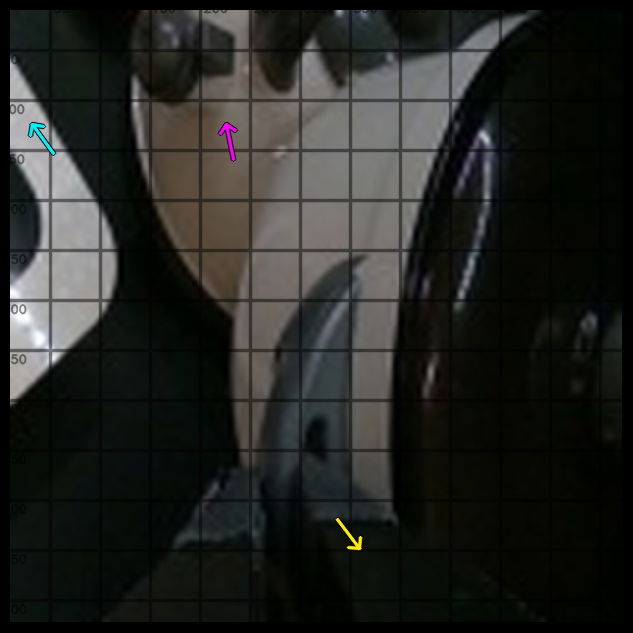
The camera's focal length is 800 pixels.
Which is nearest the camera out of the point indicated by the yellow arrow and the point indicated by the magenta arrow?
The point indicated by the yellow arrow

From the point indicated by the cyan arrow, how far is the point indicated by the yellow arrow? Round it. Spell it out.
Sixteen centimetres

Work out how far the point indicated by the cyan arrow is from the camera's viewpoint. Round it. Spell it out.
Twenty-two centimetres

